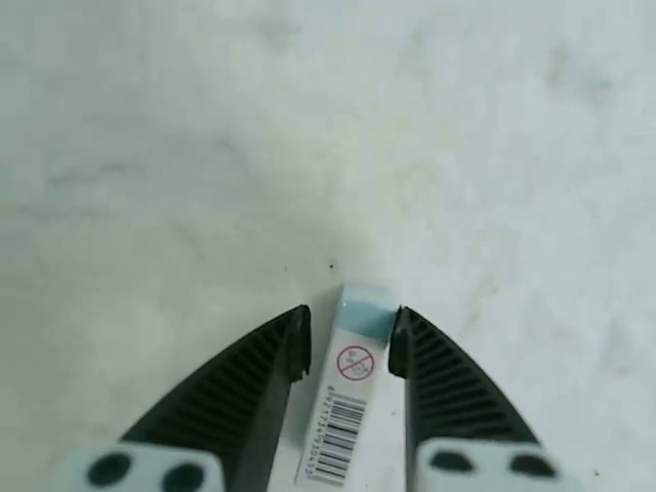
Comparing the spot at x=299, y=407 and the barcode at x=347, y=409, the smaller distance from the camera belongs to the barcode at x=347, y=409.
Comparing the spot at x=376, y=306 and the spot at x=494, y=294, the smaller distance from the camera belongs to the spot at x=376, y=306.
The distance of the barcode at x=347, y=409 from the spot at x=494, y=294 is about 6.4 centimetres.
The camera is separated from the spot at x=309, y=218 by 15.5 centimetres.
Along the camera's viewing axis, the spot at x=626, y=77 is 14.4 centimetres out.
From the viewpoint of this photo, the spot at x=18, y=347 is 16.1 centimetres away.
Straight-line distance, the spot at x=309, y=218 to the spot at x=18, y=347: 11.1 centimetres.
